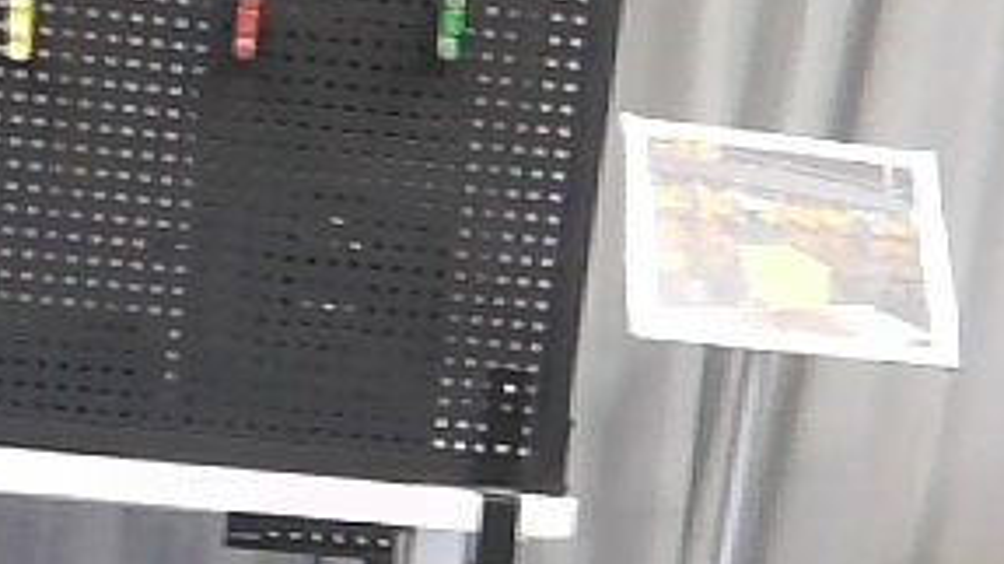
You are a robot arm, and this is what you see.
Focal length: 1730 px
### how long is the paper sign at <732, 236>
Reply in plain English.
Best guess, 0.283 m.

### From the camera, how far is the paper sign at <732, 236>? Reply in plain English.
About 1.436 m.

